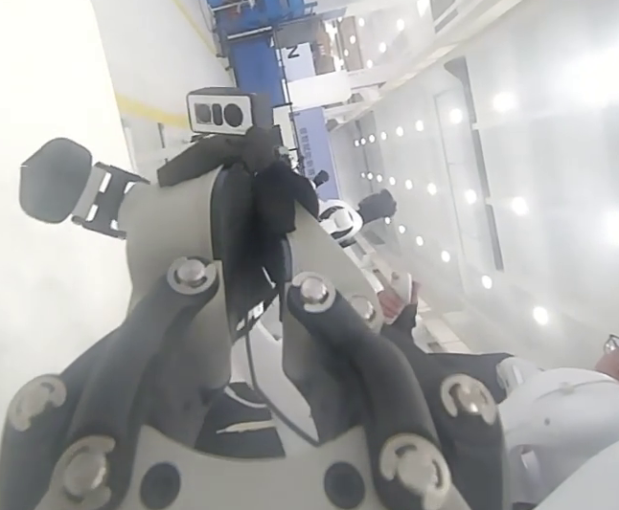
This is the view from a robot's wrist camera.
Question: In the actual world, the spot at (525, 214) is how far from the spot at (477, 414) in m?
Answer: 6.15 meters

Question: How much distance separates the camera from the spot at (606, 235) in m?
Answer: 4.80 meters

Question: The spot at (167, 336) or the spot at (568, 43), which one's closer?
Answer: The spot at (167, 336)

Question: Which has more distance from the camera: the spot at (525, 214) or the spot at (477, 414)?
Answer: The spot at (525, 214)

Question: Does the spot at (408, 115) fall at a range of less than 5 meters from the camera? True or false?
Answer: False

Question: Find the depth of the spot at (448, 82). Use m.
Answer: 6.14 meters

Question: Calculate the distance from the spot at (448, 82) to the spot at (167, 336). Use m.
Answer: 6.90 meters

